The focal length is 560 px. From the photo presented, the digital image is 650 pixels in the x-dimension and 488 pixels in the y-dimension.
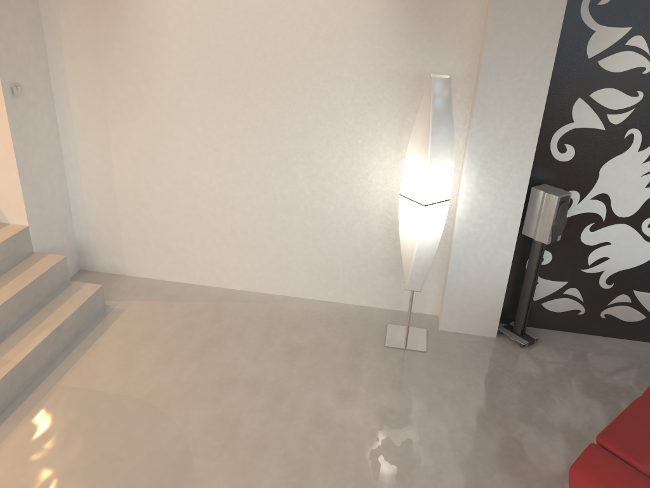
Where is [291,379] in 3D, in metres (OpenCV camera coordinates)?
(-0.21, 0.84, 3.48)

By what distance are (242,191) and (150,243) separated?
0.91 metres

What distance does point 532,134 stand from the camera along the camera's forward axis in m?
3.38

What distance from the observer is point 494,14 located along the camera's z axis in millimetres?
3148

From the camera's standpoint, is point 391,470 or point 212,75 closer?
point 391,470

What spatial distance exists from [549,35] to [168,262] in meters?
3.09

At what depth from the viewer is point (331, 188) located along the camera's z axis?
395cm

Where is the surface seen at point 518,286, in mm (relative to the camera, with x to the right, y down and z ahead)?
(1386, 306, 4023)

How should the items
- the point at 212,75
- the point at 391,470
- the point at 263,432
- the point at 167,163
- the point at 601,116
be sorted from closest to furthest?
the point at 391,470, the point at 263,432, the point at 601,116, the point at 212,75, the point at 167,163

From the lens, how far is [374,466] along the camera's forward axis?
2.89 m

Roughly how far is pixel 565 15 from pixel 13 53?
11.1ft

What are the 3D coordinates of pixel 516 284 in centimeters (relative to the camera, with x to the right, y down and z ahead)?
(137, 29, 402)

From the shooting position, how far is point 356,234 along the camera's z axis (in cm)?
407

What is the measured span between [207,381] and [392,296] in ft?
5.01

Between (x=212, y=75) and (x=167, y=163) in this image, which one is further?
(x=167, y=163)

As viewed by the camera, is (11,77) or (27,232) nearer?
(11,77)

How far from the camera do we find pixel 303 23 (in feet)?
11.6

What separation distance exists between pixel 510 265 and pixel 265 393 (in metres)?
1.80

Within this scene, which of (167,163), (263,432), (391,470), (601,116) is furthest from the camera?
(167,163)

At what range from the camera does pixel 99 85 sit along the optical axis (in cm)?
392

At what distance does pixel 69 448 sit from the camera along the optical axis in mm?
2898

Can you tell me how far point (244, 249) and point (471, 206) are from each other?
1.70 metres

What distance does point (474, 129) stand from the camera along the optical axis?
342cm
